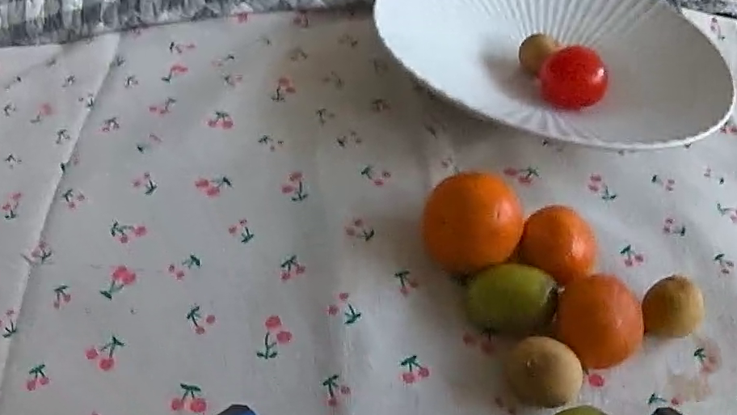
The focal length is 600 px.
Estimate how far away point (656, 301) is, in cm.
24.1
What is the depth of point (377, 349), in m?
0.227
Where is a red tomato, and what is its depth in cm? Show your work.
Pixel: (571, 75)
Edges: (563, 47), (582, 108)
Span in pixels = sqrt((582 - 563)^2 + (108 - 47)^2) = 64 px
Physical span ≈ 3.6 cm
Depth = focal length * physical span / span in pixels = 600 * 3.6 / 64 = 33.8 cm
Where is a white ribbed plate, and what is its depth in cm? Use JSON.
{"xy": [454, 20], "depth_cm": 35.5}
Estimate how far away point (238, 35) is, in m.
0.350
